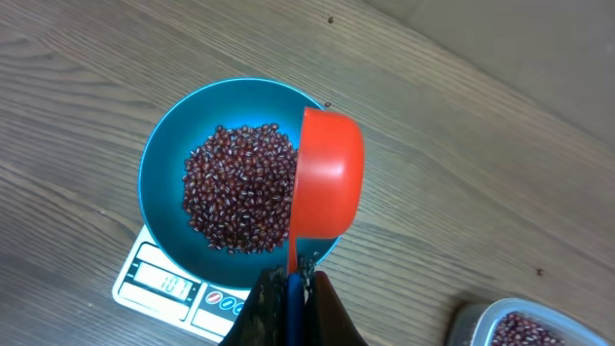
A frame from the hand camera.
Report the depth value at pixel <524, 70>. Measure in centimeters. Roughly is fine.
44 cm.
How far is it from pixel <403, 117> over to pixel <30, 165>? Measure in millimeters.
408 mm.
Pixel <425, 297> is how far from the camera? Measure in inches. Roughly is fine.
14 in.
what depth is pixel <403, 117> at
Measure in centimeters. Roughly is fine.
40 cm.
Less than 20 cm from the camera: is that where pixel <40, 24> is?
Nope.
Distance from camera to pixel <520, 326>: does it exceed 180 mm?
Yep.
